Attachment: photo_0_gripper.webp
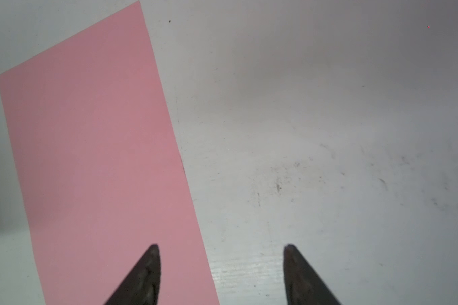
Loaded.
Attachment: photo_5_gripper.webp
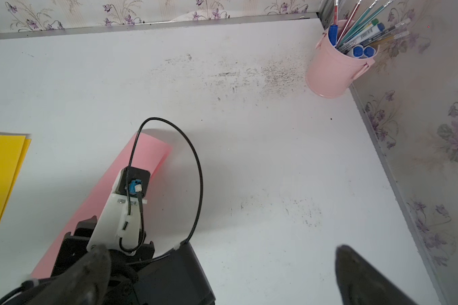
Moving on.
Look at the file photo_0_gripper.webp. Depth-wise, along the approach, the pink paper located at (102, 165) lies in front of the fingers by 137 mm.
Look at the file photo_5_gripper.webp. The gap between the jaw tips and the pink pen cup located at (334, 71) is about 446 mm.
